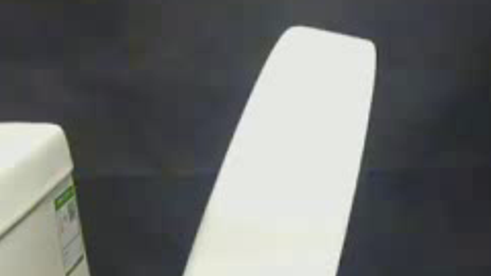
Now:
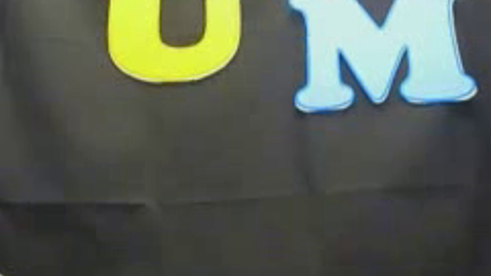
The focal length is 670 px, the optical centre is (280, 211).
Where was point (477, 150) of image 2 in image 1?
out of view
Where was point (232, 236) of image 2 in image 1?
[253, 3]
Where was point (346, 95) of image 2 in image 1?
out of view
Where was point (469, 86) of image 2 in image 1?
out of view
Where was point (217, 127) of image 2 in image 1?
out of view
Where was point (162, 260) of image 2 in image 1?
[167, 31]
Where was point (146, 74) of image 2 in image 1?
out of view
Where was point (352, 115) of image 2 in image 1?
out of view
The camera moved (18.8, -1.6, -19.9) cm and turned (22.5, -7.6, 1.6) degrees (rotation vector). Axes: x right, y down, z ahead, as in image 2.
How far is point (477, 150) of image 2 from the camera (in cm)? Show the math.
In image 1: out of view, so can't triangulate
Depth ≈ 131.1 cm
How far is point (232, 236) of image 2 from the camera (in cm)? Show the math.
In image 1: (253, 3)
Lens distortion: too large to triangulate
Depth ≈ 129.5 cm
